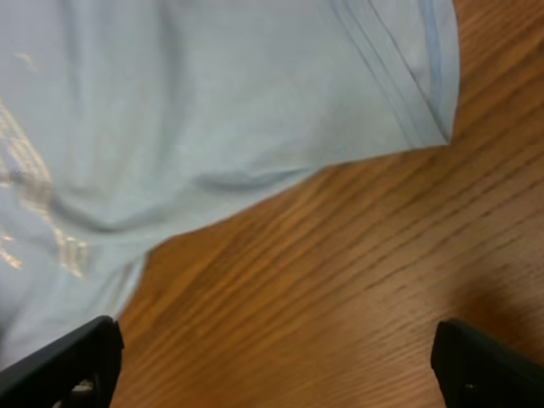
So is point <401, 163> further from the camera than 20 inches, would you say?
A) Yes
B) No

B

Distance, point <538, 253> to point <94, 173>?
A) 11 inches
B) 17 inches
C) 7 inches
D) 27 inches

A

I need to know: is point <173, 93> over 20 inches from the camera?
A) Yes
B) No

B

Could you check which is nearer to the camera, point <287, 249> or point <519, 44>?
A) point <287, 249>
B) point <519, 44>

B

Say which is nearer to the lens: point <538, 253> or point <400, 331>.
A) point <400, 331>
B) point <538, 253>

B

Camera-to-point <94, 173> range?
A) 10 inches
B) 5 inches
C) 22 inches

A

